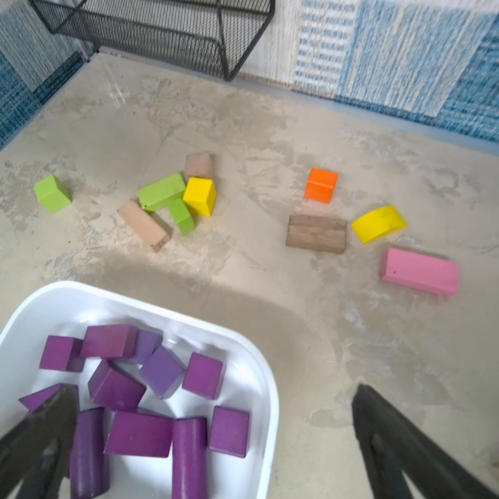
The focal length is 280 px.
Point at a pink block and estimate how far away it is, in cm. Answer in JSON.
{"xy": [416, 271], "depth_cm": 26.7}
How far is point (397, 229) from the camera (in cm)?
29.9
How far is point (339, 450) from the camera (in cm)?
23.2
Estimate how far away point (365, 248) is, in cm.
30.0
